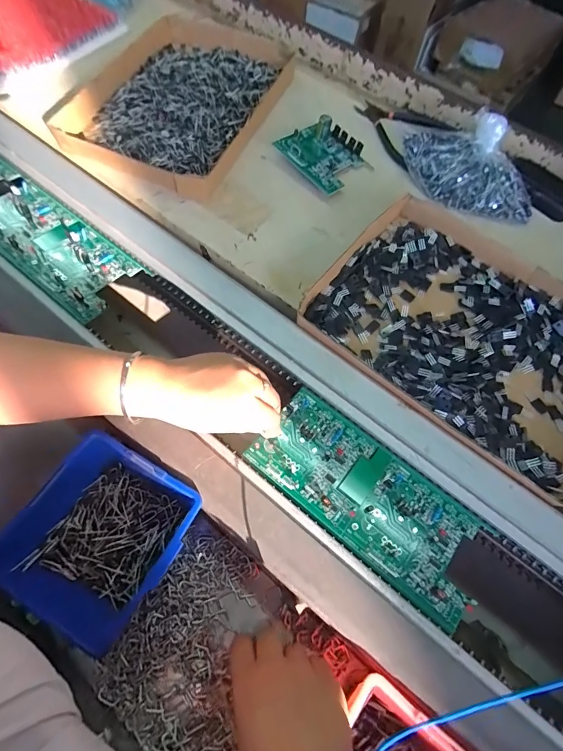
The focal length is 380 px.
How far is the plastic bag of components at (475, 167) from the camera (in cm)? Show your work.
Edges: (407, 171), (519, 171)
Actual size ≈ 14.2 cm
Apparent size = 519 - 407 = 112 px
Distance = focal length * actual size / apparent size = 380 * 14.2 / 112 = 48.2 cm
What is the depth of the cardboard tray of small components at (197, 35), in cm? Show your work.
Edges: (219, 24), (117, 171)
Actual size ≈ 25.7 cm
Apparent size = sqrt((219 - 117)^2 + (171 - 24)^2) = 179 px
Distance = focal length * actual size / apparent size = 380 * 25.7 / 179 = 54.6 cm
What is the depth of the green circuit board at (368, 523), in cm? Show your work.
Edges: (255, 441), (462, 618)
Actual size ≈ 24.4 cm
Apparent size = sqrt((462 - 255)^2 + (618 - 441)^2) = 272 px
Distance = focal length * actual size / apparent size = 380 * 24.4 / 272 = 34.1 cm
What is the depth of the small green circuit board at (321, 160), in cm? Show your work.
Edges: (287, 135), (340, 190)
Actual size ≈ 10.2 cm
Apparent size = sqrt((340 - 287)^2 + (190 - 135)^2) = 76 px
Distance = focal length * actual size / apparent size = 380 * 10.2 / 76 = 51.0 cm
